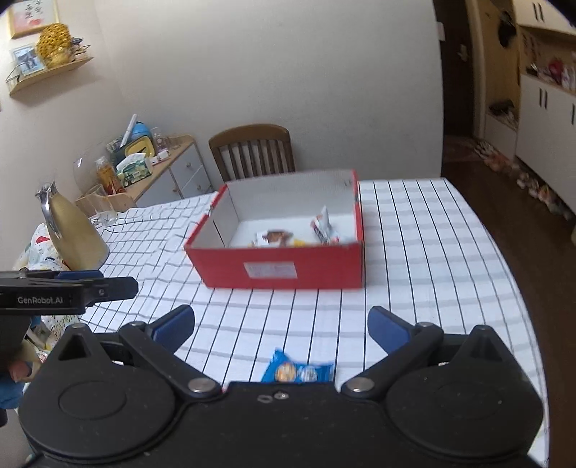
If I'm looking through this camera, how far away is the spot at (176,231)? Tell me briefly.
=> The spot at (176,231) lies at roughly 64.8 cm from the camera.
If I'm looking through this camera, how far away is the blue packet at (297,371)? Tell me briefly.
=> The blue packet at (297,371) lies at roughly 28.8 cm from the camera.
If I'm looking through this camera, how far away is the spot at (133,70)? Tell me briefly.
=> The spot at (133,70) lies at roughly 99.6 cm from the camera.
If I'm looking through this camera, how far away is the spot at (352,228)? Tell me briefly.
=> The spot at (352,228) lies at roughly 51.1 cm from the camera.
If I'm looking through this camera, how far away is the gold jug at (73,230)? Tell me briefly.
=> The gold jug at (73,230) lies at roughly 53.6 cm from the camera.
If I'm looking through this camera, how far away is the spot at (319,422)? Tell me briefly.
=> The spot at (319,422) lies at roughly 4.6 cm from the camera.
